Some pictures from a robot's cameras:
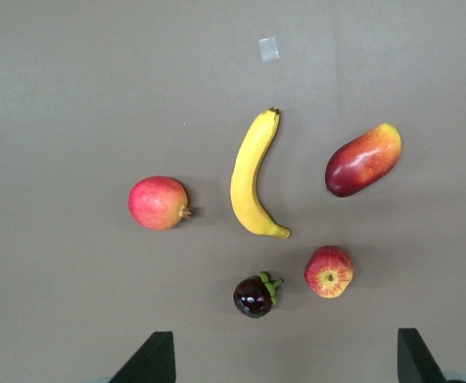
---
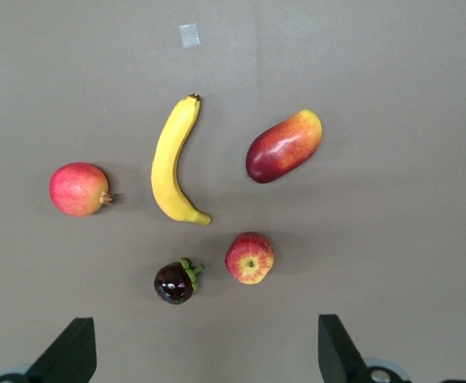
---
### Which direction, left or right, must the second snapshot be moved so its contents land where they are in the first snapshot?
right

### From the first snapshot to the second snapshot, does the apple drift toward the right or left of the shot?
left

